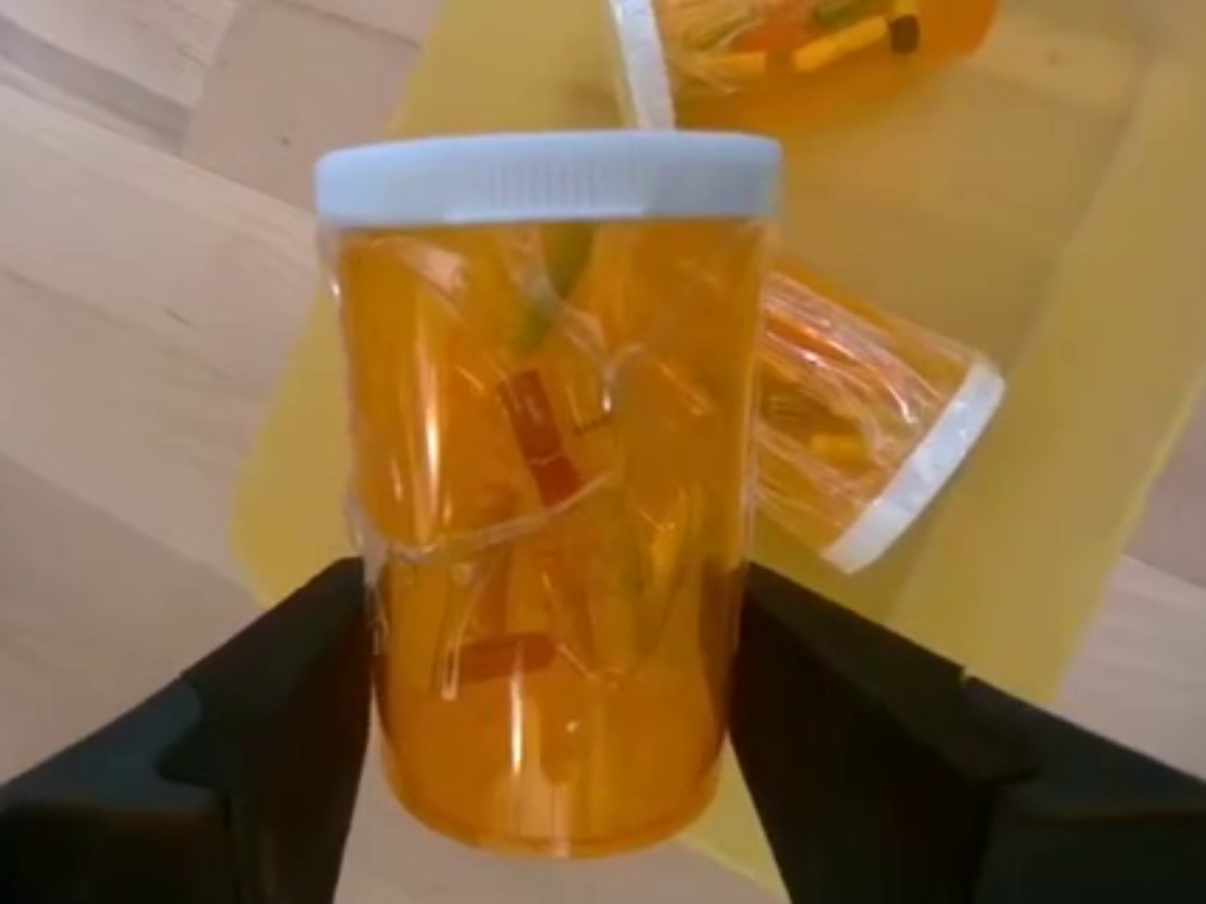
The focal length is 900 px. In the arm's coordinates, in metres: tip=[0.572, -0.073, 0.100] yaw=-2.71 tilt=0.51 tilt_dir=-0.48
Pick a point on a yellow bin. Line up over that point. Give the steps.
Yellow bin: at (1047, 202)
Going straight down, the gripper lands at: (560, 596)
Error right in the image ~ 0.079 m
Error up in the image ~ 0.071 m
Image right, in the arm's axes = (cos(yaw), sin(yaw)) = (cos(-2.71), sin(-2.71)) = (-0.908, -0.418)
Image up, in the arm's axes = (-sin(yaw), cos(yaw)) = (0.418, -0.908)
Move = error right * image right + error up * image up = 0.079 * (-0.908, -0.418) + 0.071 * (0.418, -0.908) = (-0.042, -0.097) m
New position = tip + move = (0.572, -0.073) + (-0.042, -0.097) = (0.530, -0.170) m
Distance to move = sqrt((-0.042)**2 + (-0.097)**2) = 0.106 m
Lined up already (within 0.02 m)? 0.106 >= 0.02, so no
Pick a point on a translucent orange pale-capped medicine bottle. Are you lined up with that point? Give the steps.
Translucent orange pale-capped medicine bottle: at (549, 258)
Going straight down, the gripper lands at: (560, 596)
Error right in the image ~ 0.007 m
Error up in the image ~ 0.033 m
Image right, in the arm's axes = (cos(yaw), sin(yaw)) = (cos(-2.71), sin(-2.71)) = (-0.908, -0.418)
Image up, in the arm's axes = (-sin(yaw), cos(yaw)) = (0.418, -0.908)
Move = error right * image right + error up * image up = 0.007 * (-0.908, -0.418) + 0.033 * (0.418, -0.908) = (0.007, -0.033) m
New position = tip + move = (0.572, -0.073) + (0.007, -0.033) = (0.579, -0.106) m
Distance to move = sqrt(0.007**2 + (-0.033)**2) = 0.034 m
Lined up (within 0.02 m)? 0.034 >= 0.02, so no
